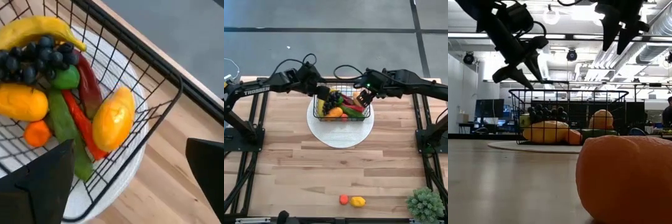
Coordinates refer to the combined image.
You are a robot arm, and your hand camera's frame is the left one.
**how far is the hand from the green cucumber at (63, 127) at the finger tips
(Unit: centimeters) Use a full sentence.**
Measured at the fingertips, my distance to the green cucumber at (63, 127) is 22.4 cm.

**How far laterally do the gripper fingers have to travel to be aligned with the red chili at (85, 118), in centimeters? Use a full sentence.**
The left/right gap between the gripper fingers and the red chili at (85, 118) measures 5.8 cm to the left.

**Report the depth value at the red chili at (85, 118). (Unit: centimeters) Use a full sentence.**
Looking through the camera, the red chili at (85, 118) is about 33.3 cm away.

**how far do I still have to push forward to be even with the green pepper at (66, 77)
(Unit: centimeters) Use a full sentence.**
Along the tool axis, the green pepper at (66, 77) sits beyond the tool tip by 21.9 cm.

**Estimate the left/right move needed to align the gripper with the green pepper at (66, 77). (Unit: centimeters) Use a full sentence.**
With respect to the gripper tips, the lateral displacement of the green pepper at (66, 77) is 8.5 cm to the left.

